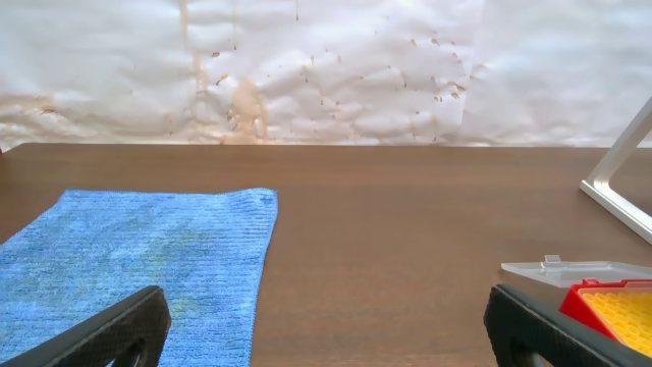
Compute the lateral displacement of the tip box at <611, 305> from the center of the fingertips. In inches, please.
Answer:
8.5 to the right
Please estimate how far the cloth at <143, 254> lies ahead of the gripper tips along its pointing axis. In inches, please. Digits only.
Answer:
7.9
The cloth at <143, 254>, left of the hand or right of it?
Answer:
left
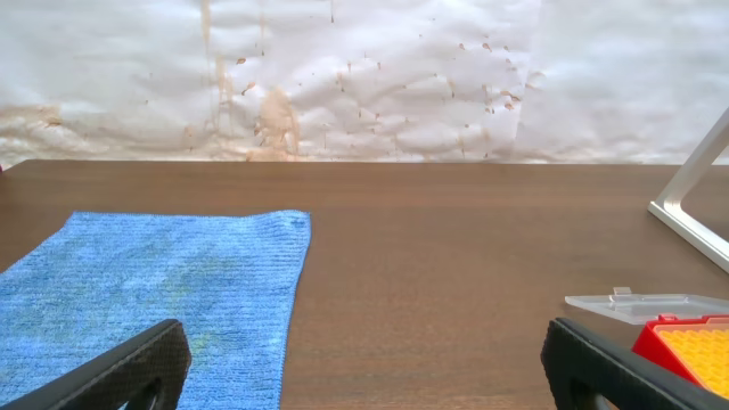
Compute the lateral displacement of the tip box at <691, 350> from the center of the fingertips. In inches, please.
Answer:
8.4 to the right
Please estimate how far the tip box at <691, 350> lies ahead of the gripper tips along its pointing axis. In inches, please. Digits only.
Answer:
4.6
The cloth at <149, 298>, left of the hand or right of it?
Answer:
left
